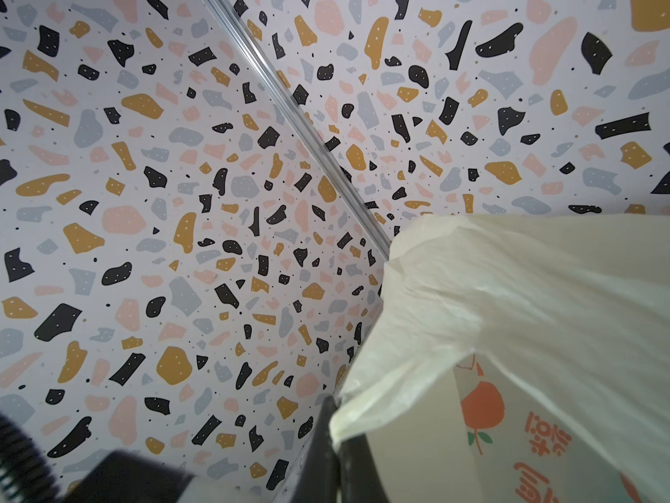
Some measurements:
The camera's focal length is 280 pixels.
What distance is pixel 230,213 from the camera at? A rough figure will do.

61 cm.

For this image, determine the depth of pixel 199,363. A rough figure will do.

56 cm.

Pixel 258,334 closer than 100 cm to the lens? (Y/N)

Y.

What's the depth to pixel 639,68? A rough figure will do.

34 cm.

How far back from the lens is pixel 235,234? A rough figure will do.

61 cm.

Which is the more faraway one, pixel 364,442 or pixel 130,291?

Pixel 130,291.

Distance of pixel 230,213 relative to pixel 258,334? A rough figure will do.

26 cm.

